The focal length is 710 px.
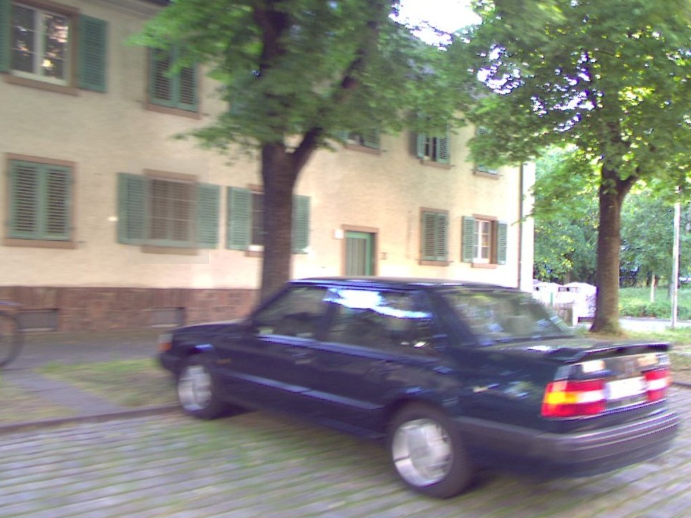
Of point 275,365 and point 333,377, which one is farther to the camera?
point 275,365

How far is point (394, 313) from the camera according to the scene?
205 inches

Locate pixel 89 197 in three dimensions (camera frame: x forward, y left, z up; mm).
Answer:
(13323, 4911, 1125)

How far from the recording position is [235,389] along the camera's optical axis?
640cm

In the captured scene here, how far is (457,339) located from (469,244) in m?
17.5

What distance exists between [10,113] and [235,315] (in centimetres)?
777

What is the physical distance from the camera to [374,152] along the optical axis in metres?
18.9

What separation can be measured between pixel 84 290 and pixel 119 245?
115 centimetres

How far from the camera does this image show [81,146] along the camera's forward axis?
13.2 metres

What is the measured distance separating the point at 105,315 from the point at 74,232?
166 cm

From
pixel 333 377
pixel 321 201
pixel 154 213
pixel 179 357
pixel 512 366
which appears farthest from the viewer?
pixel 321 201

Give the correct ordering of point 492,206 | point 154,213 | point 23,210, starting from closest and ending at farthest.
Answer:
point 23,210 → point 154,213 → point 492,206

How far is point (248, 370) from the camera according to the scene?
20.3ft

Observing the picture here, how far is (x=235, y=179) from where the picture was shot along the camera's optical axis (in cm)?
1575

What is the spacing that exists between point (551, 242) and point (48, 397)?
42.5 meters

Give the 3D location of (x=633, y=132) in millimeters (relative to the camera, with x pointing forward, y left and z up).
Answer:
(14738, -5703, 2413)

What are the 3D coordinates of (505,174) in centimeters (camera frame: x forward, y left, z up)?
(2333, -508, 259)

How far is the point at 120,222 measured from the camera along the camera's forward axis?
44.9ft

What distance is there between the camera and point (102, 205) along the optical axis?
1353cm

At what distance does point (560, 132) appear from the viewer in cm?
1719

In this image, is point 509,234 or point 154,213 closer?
point 154,213

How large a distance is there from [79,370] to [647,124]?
1008cm

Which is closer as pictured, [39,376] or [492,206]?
[39,376]
